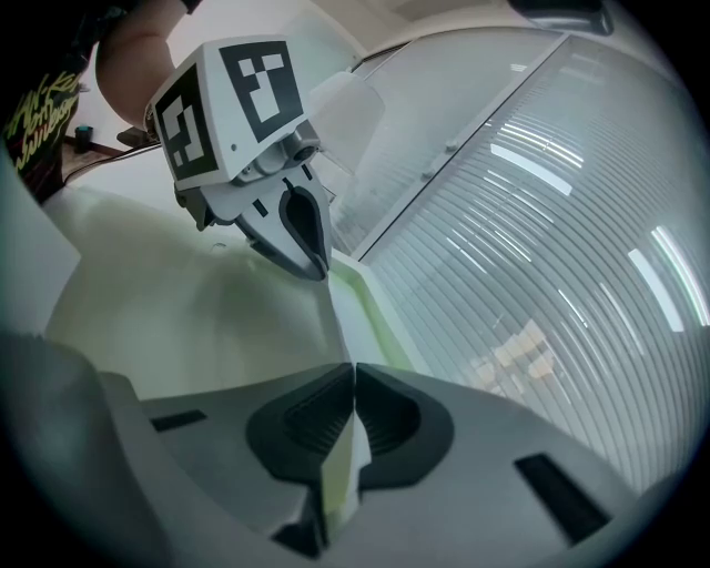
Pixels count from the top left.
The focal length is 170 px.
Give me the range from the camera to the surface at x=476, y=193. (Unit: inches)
About 10.8 inches from the camera.
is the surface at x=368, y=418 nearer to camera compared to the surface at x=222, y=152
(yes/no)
No
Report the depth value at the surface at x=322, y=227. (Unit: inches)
6.3 inches, roughly.
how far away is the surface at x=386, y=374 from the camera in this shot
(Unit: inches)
Around 3.4 inches.
